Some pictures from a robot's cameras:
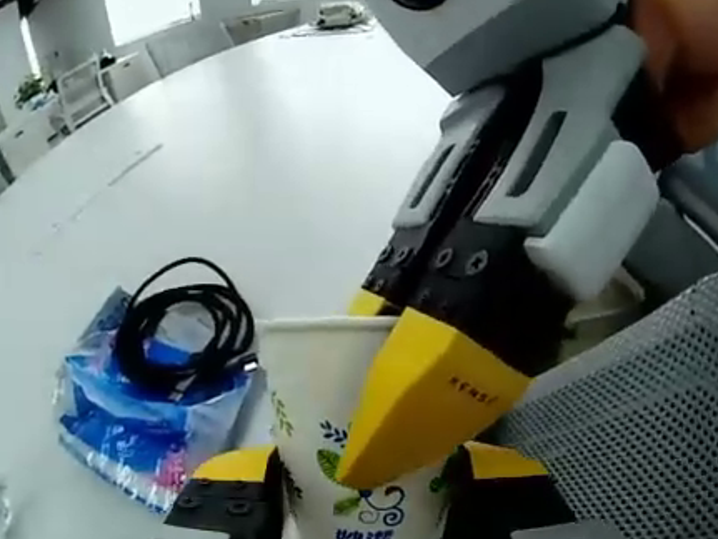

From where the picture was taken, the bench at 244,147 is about 460 mm away.
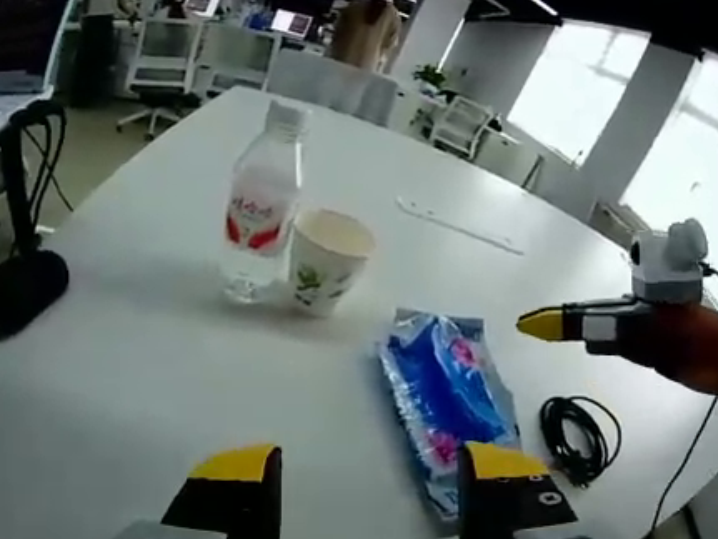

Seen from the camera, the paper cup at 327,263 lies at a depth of 282 mm.
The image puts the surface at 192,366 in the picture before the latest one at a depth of 193 mm.
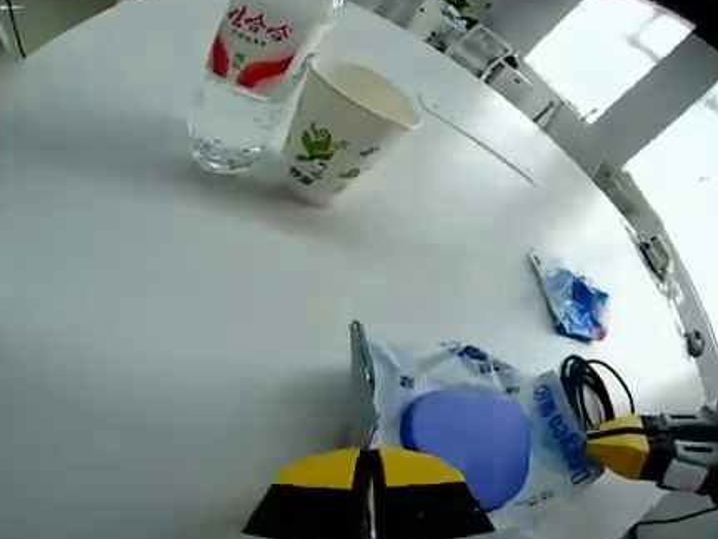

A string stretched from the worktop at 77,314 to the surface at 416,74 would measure 621 mm.
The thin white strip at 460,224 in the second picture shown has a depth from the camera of 652 mm.
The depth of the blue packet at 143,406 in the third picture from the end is 167 mm.
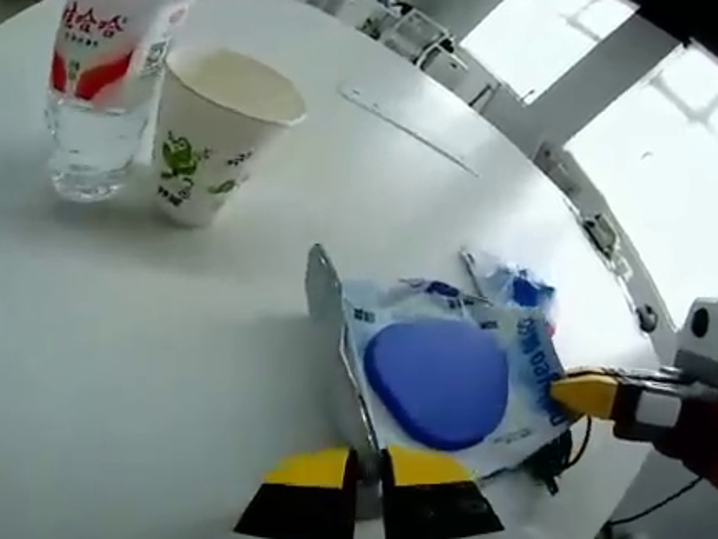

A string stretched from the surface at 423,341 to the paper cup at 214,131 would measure 156 mm.
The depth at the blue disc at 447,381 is 189 mm.
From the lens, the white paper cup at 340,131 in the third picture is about 183 mm away.
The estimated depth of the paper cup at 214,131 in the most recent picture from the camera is 131 mm.
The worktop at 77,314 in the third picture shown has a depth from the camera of 118 mm.
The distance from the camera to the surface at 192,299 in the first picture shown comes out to 251 mm.
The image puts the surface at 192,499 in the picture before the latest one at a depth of 105 mm.
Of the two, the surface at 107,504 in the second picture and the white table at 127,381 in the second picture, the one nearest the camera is the surface at 107,504 in the second picture.
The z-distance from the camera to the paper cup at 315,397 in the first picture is 82 mm.
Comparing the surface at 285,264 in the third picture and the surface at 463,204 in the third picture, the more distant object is the surface at 463,204 in the third picture.
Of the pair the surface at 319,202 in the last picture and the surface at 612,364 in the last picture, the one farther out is the surface at 612,364 in the last picture.
